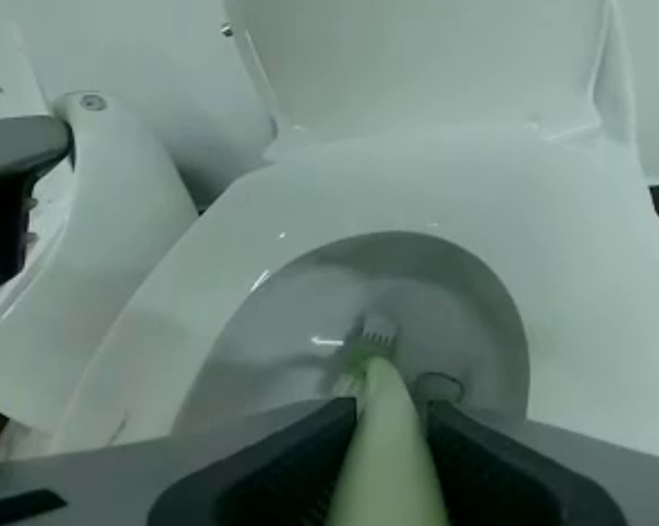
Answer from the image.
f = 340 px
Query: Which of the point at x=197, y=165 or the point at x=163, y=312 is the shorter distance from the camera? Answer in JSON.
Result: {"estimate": "point at x=163, y=312"}
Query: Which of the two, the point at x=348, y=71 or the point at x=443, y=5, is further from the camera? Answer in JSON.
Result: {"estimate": "point at x=348, y=71"}
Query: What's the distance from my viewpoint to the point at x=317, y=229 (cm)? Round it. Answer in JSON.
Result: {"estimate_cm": 28}
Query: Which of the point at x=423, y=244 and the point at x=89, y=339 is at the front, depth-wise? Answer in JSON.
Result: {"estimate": "point at x=423, y=244"}
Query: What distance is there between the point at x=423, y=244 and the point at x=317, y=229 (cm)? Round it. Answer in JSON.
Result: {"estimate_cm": 9}
